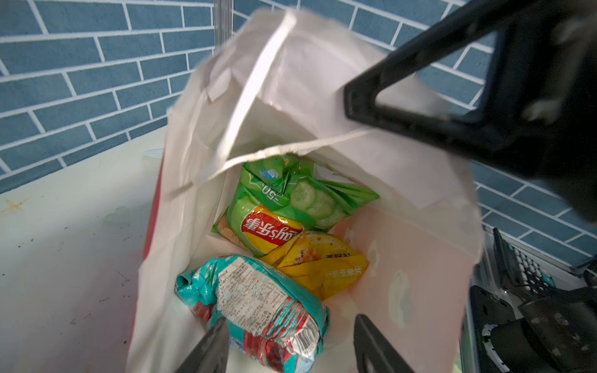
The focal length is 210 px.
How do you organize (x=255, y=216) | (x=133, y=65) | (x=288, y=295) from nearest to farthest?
(x=288, y=295) → (x=255, y=216) → (x=133, y=65)

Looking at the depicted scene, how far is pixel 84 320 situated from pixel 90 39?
1.291 ft

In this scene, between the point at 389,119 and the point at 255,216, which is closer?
the point at 389,119

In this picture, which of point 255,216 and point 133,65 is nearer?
point 255,216

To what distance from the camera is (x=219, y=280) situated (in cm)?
20.0

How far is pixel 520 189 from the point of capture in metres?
0.460

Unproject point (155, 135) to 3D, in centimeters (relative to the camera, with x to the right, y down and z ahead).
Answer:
(-30.2, -14.1, 46.5)

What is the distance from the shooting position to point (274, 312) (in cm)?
18.1

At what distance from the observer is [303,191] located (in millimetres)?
232

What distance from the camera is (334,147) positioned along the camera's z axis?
9.9 centimetres

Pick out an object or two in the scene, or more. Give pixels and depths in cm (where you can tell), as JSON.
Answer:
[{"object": "yellow bag", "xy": [322, 261]}, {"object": "teal packet", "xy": [258, 297], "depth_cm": 19.0}, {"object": "big green chip bag", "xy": [291, 200], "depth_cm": 23.7}]

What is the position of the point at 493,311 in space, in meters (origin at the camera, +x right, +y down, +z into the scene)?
(0.358, 0.175, 0.365)

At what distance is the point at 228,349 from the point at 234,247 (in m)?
0.196

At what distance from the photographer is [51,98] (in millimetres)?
326

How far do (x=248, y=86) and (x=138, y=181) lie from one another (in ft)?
1.361

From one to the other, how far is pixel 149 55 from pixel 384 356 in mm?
576

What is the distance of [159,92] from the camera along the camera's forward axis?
1.554ft

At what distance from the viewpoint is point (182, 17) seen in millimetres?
448
